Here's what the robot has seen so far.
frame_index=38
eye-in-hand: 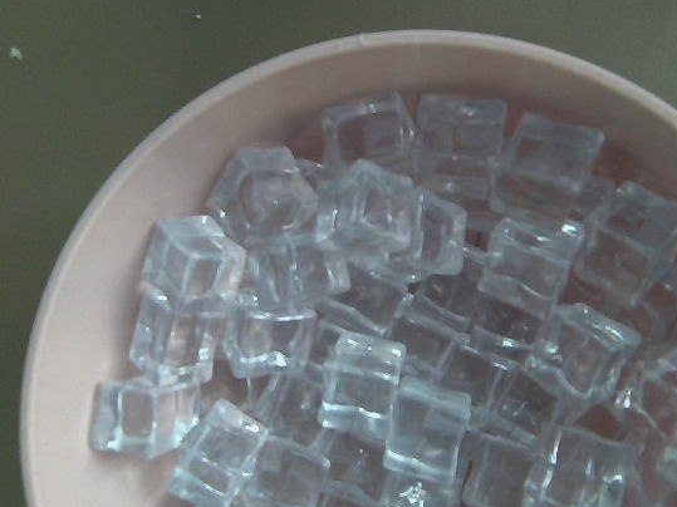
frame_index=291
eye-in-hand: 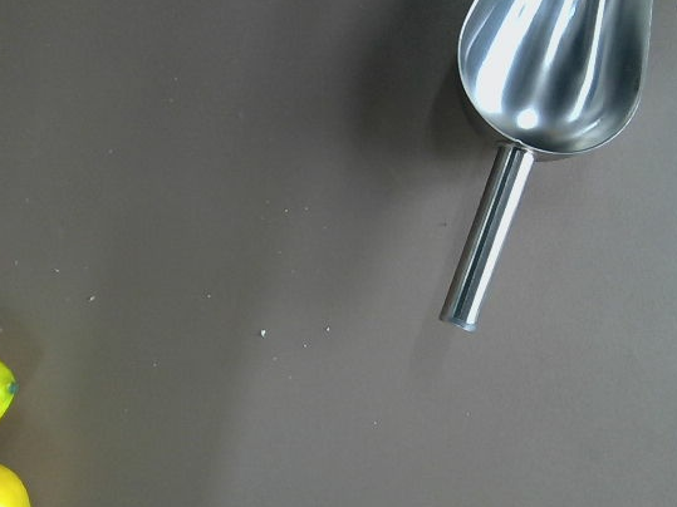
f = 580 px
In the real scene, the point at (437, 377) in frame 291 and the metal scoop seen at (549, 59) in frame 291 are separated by 7.4 in, point to point.
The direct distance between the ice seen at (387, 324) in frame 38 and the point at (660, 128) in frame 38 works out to 3.7 in.
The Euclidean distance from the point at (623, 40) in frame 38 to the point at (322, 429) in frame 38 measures 7.3 in.
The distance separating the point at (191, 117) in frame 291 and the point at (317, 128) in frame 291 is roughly 2.8 in.
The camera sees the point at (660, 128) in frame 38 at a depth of 5.2 in.
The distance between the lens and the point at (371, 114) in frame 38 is 6.5 in.
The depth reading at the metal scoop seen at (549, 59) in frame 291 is 12.1 in.
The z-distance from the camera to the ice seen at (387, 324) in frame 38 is 7.3 in.
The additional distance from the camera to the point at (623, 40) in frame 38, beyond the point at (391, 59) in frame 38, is 3.0 in.
